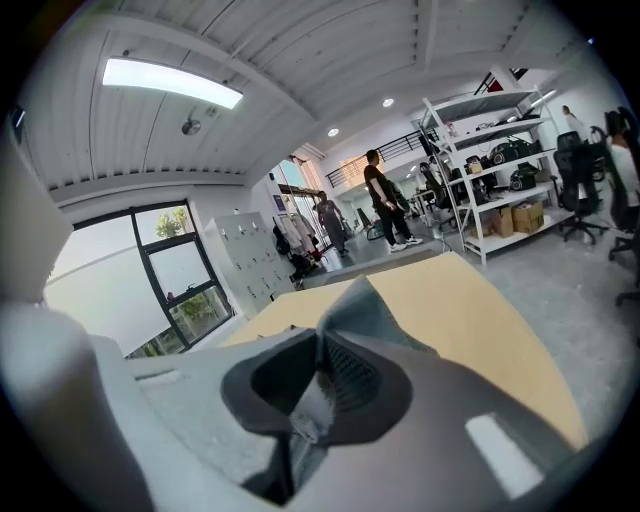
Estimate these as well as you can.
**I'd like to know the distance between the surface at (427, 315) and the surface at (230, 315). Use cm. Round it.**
280 cm

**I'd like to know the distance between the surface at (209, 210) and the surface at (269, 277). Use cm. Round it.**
154 cm

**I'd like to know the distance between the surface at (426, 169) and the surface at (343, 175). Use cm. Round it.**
389 cm

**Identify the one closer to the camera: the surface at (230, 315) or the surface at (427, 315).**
the surface at (427, 315)

